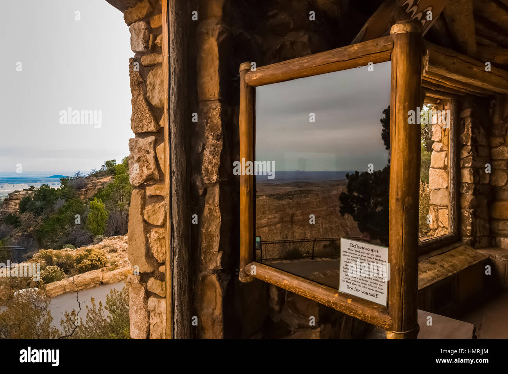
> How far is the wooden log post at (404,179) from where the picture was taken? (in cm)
Around 105.0 cm.
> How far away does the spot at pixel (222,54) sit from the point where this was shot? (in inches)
58.9 in or so.
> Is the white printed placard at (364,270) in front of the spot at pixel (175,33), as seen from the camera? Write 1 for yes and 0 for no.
1
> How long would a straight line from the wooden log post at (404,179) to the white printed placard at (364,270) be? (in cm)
Around 32.9 cm, point to point.
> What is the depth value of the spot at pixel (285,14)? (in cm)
I'd say 160.3 cm.
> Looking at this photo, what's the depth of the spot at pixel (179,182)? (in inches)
Looks like 58.6 in.
